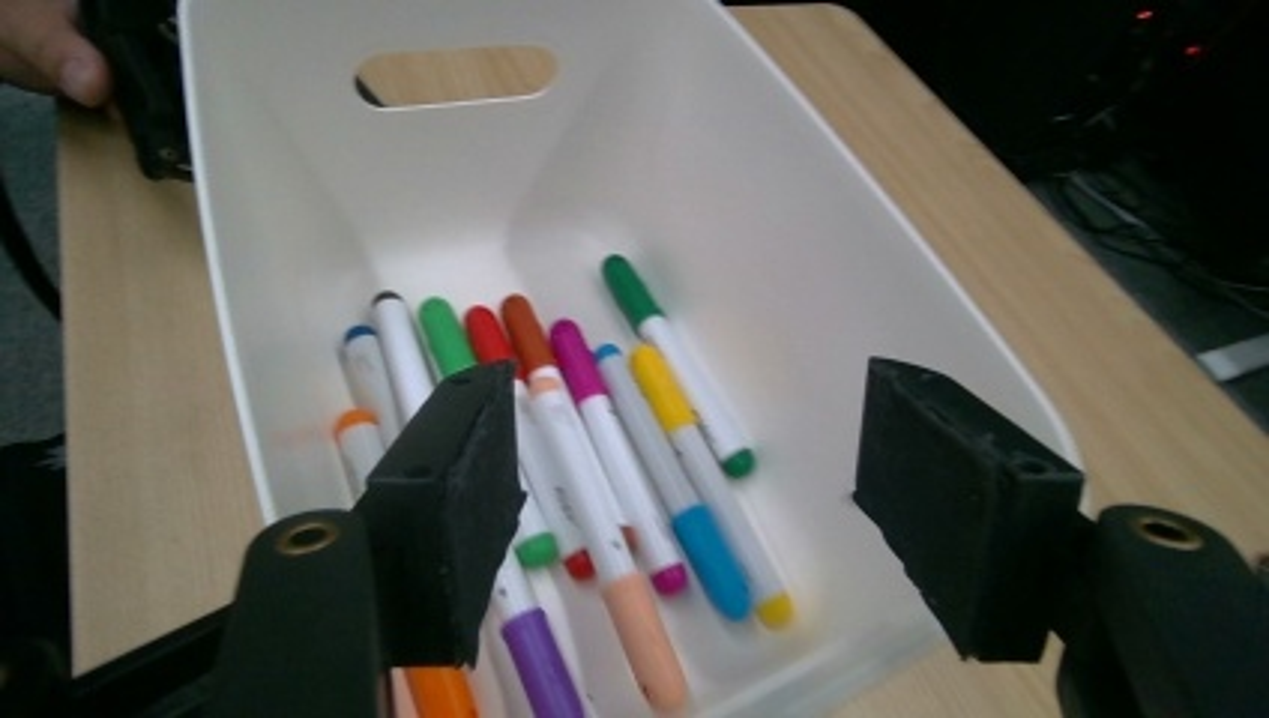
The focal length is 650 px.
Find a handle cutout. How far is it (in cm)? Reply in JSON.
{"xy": [426, 79], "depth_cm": 41.5}
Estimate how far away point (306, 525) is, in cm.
6.7
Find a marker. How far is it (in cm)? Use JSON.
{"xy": [627, 288], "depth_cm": 32.4}
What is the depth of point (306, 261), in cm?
27.3
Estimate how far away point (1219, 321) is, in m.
1.58
